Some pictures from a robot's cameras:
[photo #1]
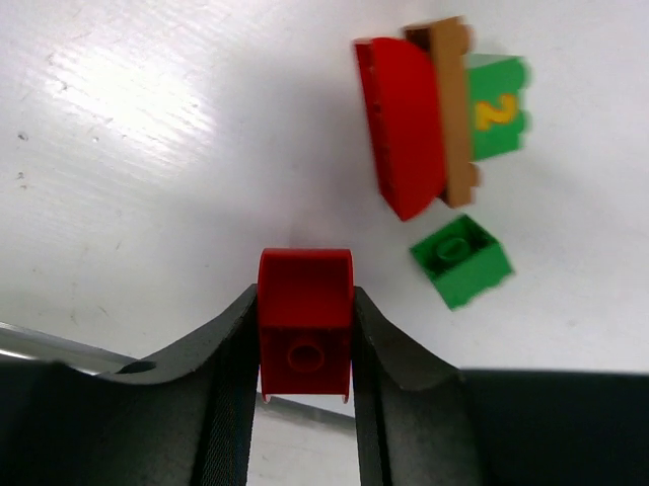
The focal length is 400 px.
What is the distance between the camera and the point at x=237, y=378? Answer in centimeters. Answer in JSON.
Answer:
{"result_cm": 9.9}
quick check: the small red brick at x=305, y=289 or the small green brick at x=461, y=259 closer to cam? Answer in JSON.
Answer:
{"result": "small red brick"}
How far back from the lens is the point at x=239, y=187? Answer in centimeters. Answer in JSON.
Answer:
{"result_cm": 16.5}
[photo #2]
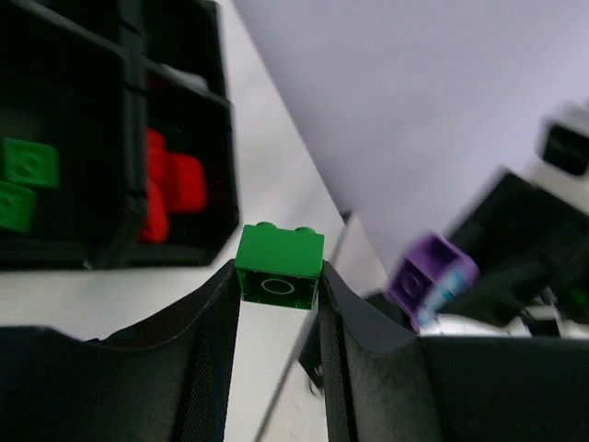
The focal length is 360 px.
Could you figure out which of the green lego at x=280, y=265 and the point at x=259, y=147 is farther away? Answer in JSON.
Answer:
{"result": "point at x=259, y=147"}
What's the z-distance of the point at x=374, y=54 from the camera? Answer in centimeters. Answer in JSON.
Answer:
{"result_cm": 60.4}
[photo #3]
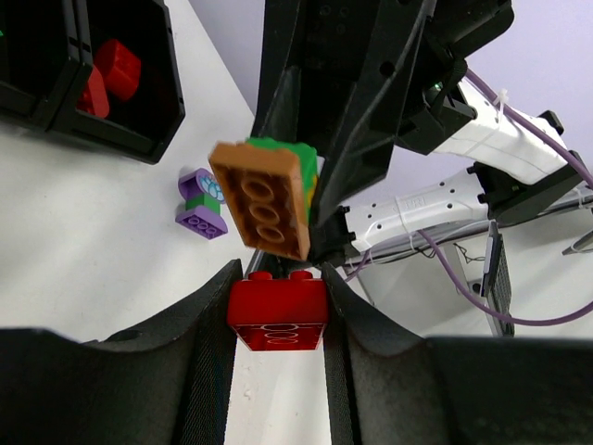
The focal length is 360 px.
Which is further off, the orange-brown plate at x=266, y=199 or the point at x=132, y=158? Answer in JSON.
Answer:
{"result": "point at x=132, y=158"}
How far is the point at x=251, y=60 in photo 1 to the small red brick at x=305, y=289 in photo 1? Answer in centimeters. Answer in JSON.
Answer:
{"result_cm": 8.6}
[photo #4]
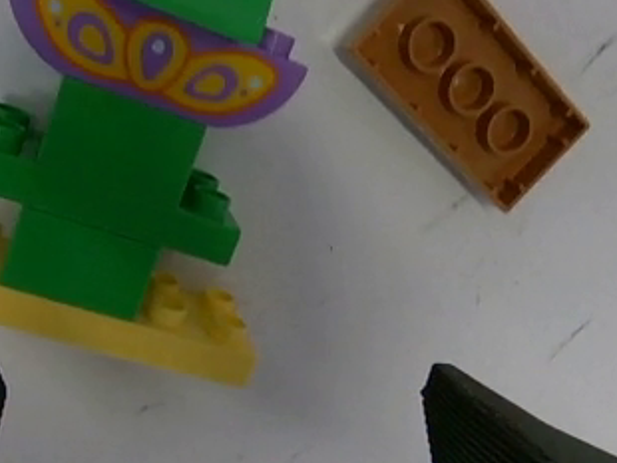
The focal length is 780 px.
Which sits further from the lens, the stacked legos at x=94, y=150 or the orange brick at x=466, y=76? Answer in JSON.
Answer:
{"result": "orange brick"}
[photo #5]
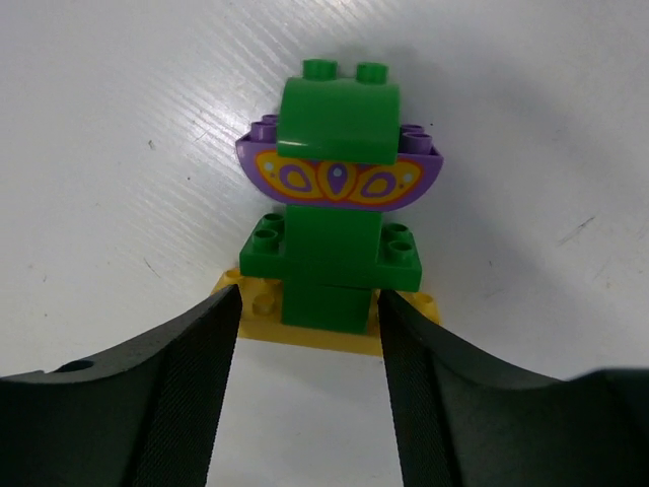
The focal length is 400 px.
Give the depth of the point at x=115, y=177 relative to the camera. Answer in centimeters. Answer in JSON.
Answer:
{"result_cm": 16.4}
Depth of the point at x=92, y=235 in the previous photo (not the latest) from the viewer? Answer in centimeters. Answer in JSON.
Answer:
{"result_cm": 16.7}
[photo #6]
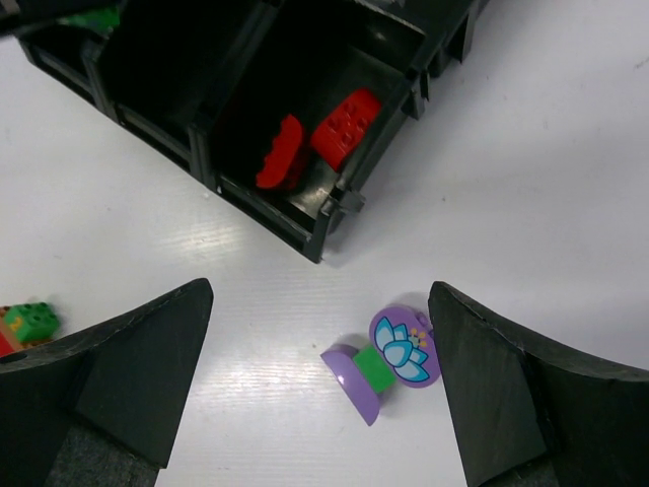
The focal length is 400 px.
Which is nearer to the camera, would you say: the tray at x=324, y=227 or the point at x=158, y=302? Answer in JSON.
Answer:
{"result": "point at x=158, y=302"}
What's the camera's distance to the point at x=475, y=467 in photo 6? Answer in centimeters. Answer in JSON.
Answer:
{"result_cm": 10.2}
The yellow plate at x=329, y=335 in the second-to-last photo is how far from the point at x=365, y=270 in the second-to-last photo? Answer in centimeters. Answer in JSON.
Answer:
{"result_cm": 3.1}
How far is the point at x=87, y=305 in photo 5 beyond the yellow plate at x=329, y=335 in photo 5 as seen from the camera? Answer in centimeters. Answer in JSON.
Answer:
{"result_cm": 4.8}
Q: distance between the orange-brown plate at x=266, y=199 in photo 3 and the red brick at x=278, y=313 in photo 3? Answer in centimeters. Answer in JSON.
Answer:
{"result_cm": 4.0}
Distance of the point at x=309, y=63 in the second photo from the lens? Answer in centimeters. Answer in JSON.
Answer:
{"result_cm": 64.5}
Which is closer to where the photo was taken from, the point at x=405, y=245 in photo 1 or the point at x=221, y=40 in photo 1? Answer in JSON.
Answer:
{"result": "point at x=221, y=40 in photo 1"}
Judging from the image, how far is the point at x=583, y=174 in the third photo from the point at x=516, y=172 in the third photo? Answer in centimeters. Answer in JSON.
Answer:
{"result_cm": 6.4}
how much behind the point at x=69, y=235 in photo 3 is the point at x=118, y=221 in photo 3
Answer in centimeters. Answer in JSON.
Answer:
{"result_cm": 5.1}
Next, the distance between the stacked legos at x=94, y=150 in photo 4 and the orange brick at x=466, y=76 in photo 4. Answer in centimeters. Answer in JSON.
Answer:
{"result_cm": 9.8}
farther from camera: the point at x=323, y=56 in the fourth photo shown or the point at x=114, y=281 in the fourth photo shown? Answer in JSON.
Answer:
{"result": "point at x=323, y=56 in the fourth photo shown"}
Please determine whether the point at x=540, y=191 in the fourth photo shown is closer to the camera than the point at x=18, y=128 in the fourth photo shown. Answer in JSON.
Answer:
{"result": false}
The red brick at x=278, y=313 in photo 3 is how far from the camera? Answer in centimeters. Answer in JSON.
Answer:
{"result_cm": 11.7}
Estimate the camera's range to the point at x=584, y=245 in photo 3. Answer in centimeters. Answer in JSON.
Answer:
{"result_cm": 66.9}
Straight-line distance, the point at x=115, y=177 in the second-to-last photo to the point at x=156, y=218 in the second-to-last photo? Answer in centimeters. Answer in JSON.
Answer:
{"result_cm": 2.3}
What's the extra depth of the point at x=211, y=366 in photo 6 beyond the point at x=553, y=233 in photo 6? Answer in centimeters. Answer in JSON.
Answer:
{"result_cm": 5.6}
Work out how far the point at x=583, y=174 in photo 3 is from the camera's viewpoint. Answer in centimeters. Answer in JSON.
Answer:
{"result_cm": 39.9}
